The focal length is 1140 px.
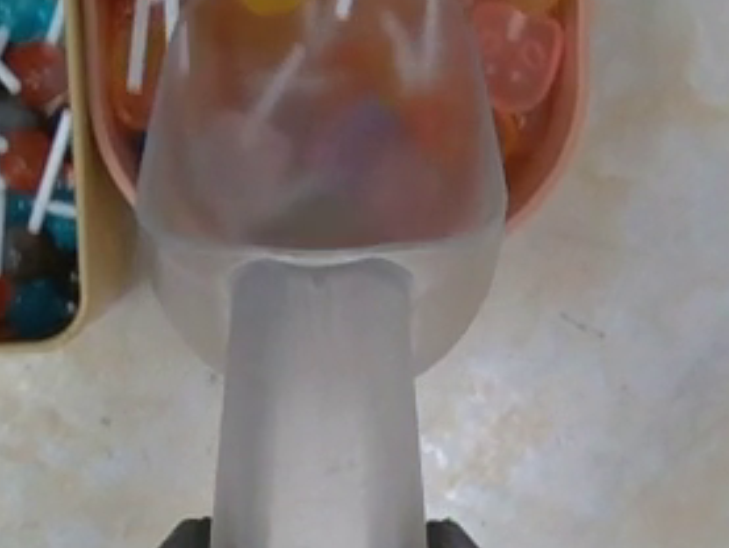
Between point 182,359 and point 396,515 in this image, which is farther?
point 182,359

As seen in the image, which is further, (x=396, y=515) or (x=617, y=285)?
(x=617, y=285)

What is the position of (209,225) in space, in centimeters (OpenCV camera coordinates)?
(-2.1, -0.6, 15.7)

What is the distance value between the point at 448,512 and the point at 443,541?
164 millimetres

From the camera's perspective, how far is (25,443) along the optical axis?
0.926 feet

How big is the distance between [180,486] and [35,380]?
0.045 metres

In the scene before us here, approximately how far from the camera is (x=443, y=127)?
165 millimetres

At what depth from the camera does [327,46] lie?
0.172m

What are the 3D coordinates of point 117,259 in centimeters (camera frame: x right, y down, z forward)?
(-5.6, -0.3, 26.0)

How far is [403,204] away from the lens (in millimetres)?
156

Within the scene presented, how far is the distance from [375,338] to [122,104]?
117mm

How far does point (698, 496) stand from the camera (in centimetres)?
29.4

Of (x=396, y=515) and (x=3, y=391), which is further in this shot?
(x=3, y=391)

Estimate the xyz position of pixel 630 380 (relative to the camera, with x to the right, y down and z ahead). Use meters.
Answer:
(0.068, 0.027, 0.290)

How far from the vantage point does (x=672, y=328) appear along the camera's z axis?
0.949ft

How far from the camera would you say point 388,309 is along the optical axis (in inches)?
5.69

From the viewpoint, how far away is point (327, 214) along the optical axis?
6.02 inches

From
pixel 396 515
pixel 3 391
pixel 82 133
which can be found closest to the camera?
pixel 396 515

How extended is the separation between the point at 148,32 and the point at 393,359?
0.401 feet

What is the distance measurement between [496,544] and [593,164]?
0.099m

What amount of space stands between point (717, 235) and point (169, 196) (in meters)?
0.170

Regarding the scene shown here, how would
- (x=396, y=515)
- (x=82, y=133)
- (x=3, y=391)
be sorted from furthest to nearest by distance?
1. (x=3, y=391)
2. (x=82, y=133)
3. (x=396, y=515)

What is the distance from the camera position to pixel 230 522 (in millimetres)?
124
